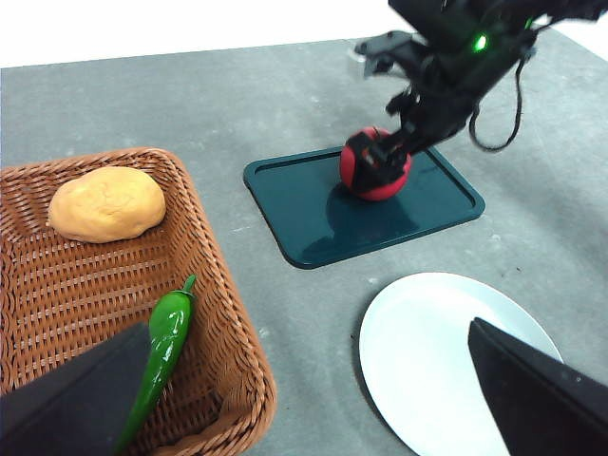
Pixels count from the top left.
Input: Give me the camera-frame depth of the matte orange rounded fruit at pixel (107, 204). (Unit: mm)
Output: Roughly 366 mm from the viewpoint.
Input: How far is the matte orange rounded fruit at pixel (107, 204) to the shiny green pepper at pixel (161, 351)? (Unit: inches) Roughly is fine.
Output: Approximately 5 in.
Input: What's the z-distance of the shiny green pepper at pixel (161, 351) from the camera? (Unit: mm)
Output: It's roughly 316 mm from the lens.
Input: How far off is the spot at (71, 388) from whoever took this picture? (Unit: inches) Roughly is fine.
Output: Estimated at 3 in.
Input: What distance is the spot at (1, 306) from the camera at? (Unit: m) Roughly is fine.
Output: Roughly 0.34 m from the viewpoint.
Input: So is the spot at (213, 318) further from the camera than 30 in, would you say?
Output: No.
